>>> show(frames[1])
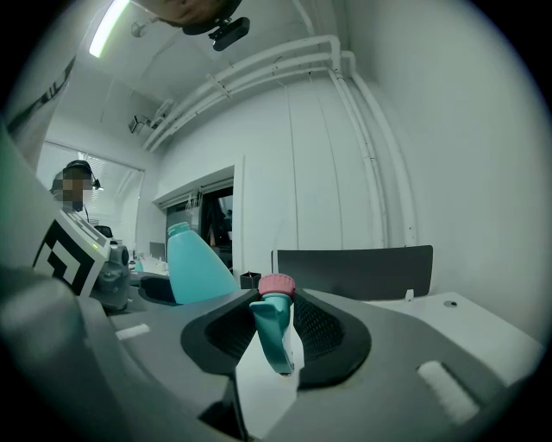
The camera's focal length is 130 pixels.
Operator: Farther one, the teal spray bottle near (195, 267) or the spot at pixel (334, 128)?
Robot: The spot at pixel (334, 128).
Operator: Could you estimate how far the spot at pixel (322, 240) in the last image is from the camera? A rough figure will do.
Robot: 82 centimeters.
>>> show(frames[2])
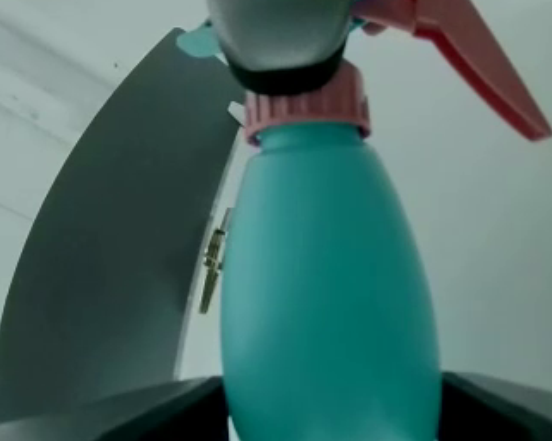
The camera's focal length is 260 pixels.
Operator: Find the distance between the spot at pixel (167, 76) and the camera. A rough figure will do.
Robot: 46 centimeters.
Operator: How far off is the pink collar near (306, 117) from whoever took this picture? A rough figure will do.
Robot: 6 centimeters.
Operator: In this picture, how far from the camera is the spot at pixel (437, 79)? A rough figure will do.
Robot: 25 centimeters.
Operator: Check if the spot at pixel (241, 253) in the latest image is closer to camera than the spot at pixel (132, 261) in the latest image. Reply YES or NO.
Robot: YES.
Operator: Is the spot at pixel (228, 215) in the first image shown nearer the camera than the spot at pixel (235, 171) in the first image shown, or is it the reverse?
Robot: The spot at pixel (235, 171) in the first image shown.
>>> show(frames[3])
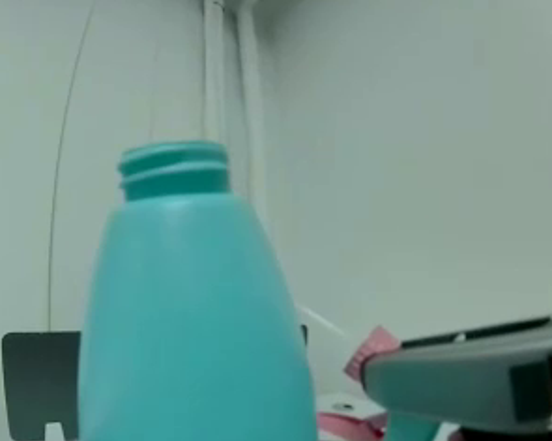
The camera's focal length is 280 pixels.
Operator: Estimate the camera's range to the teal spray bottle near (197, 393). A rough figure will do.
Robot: 5 centimeters.
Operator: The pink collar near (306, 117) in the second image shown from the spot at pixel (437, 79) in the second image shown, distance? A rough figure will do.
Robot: 30 centimeters.
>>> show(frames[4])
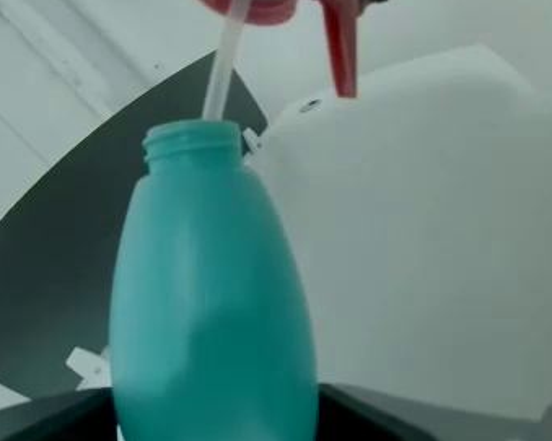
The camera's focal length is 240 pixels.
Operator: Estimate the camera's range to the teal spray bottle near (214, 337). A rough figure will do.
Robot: 5 centimeters.
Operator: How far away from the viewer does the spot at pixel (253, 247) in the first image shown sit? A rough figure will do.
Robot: 100 centimeters.
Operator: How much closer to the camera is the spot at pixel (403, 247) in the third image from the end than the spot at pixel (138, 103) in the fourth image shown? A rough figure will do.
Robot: 32 centimeters.
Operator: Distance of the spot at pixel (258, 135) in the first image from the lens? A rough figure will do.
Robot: 110 centimeters.
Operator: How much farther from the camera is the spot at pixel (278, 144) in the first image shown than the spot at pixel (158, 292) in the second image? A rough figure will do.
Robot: 63 centimeters.
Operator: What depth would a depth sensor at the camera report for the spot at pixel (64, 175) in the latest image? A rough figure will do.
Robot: 26 centimeters.
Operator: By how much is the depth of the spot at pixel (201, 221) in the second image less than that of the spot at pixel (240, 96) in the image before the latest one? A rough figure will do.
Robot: 84 centimeters.
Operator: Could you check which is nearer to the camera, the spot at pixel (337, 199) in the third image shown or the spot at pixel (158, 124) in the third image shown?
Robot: The spot at pixel (158, 124) in the third image shown.
